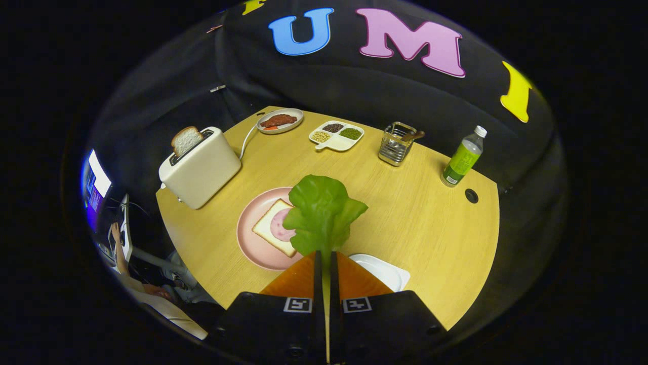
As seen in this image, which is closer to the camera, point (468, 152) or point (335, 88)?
point (468, 152)

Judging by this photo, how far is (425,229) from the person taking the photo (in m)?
0.316

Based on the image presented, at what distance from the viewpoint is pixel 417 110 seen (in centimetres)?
45.4

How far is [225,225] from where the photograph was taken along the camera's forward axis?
14.34 inches

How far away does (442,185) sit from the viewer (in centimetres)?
38.8

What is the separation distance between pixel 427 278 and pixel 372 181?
29.8 centimetres

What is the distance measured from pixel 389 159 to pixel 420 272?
1.116ft

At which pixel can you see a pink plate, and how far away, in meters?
[253, 243], 0.320 meters

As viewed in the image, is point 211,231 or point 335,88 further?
point 335,88

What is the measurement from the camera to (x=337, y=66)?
453 mm

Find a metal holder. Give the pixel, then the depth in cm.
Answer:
[396,143], 39.4 cm

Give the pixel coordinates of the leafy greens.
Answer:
[322,213]

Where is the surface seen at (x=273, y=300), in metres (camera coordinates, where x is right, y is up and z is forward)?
(-0.028, -0.066, 0.063)

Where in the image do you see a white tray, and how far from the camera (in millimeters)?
(387, 271), 259 millimeters

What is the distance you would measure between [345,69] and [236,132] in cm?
57.0

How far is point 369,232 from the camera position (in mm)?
331

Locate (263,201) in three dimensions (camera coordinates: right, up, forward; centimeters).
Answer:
(-15.7, -3.5, 37.9)

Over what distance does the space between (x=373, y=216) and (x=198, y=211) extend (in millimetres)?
506

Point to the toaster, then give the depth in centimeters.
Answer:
[201,167], 34.9 centimeters

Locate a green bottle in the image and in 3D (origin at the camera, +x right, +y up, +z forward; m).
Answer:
(463, 157), at (0.323, 0.087, 0.294)

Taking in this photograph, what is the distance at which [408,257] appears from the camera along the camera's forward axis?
0.930 ft

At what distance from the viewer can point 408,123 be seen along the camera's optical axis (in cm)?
52.3

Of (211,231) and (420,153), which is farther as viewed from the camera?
(420,153)
